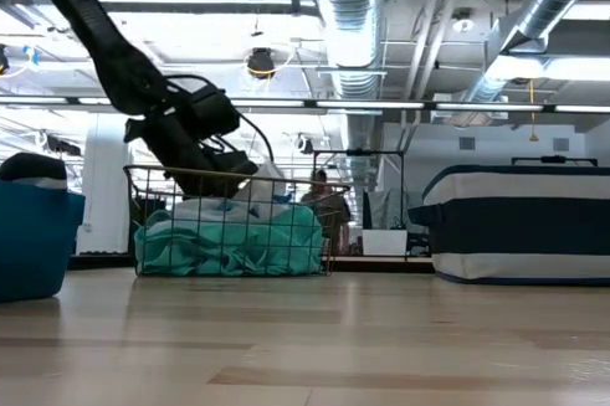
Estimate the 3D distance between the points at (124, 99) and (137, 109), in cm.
1.9
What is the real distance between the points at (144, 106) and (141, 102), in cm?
0.6
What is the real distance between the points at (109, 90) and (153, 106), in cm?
5.5
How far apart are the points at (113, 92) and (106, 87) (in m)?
0.018
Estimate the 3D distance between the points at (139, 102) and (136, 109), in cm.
1.3
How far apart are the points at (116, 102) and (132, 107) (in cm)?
2.7
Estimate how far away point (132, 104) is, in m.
0.514
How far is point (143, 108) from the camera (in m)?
0.524
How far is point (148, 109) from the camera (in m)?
0.531
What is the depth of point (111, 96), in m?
0.528
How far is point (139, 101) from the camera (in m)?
0.521
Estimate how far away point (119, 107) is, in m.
0.532
